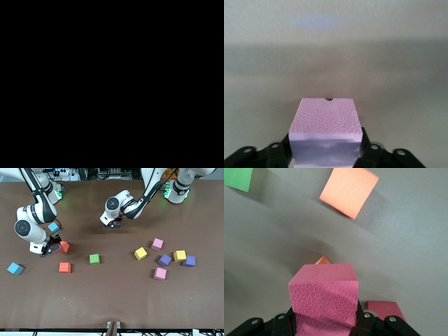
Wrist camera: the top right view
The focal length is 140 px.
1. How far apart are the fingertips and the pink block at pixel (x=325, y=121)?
5 centimeters
